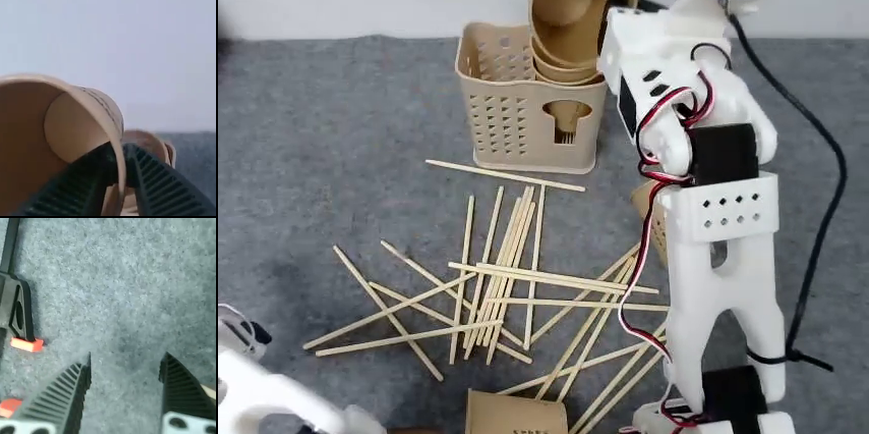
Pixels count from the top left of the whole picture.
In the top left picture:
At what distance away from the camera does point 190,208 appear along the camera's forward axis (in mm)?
86

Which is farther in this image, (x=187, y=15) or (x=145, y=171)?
(x=187, y=15)

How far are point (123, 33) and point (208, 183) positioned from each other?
0.791 feet

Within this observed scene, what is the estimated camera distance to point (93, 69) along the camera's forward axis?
41.5 cm

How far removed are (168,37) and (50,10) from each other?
0.513 feet

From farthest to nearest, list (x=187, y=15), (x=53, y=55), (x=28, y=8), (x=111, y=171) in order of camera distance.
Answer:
(x=53, y=55) → (x=28, y=8) → (x=187, y=15) → (x=111, y=171)

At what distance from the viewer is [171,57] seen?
1.211 ft

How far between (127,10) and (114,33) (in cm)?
3.8

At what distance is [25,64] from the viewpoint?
43.9cm

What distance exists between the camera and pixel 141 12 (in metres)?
0.338

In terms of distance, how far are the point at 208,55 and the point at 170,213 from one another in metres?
0.308

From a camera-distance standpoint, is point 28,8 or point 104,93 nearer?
point 28,8

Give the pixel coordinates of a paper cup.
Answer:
(13, 142)

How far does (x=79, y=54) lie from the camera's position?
0.403 m

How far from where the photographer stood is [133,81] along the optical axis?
0.413 m

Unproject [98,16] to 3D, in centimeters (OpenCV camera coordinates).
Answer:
(-1.3, -11.7, 35.7)

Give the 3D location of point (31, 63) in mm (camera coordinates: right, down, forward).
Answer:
(-113, -66, 435)

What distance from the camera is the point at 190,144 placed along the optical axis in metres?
0.442
